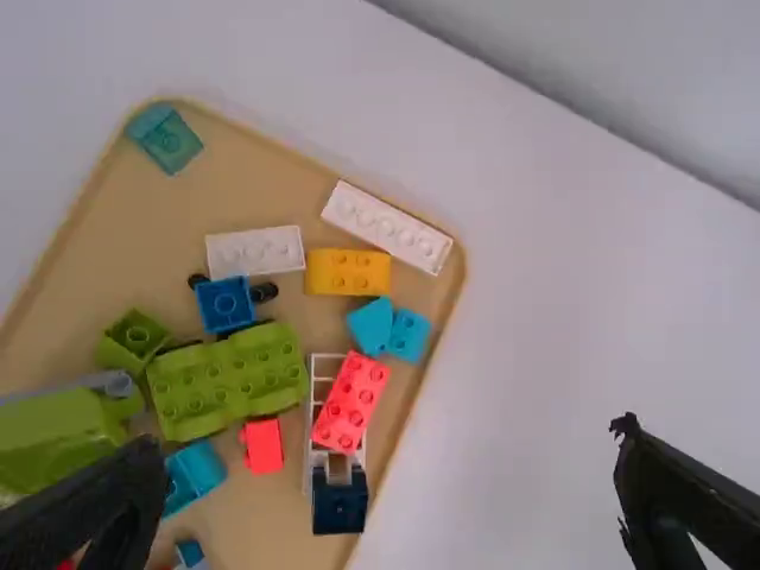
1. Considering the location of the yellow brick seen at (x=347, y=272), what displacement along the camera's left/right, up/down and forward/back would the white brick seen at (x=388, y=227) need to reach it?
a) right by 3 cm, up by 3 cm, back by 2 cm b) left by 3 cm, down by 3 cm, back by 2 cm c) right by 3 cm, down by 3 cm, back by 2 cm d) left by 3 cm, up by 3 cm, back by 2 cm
b
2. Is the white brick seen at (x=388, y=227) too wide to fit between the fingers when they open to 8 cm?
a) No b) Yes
a
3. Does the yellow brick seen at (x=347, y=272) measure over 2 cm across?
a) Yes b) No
a
